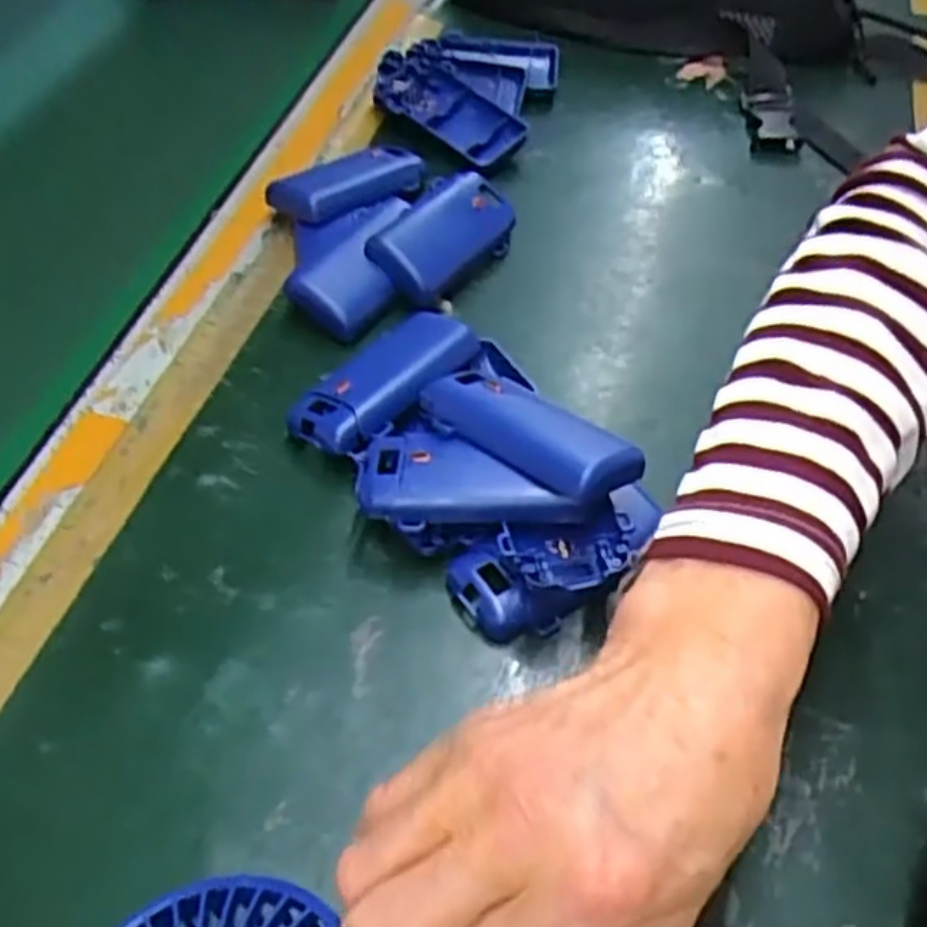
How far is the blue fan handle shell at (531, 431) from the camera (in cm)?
36.7
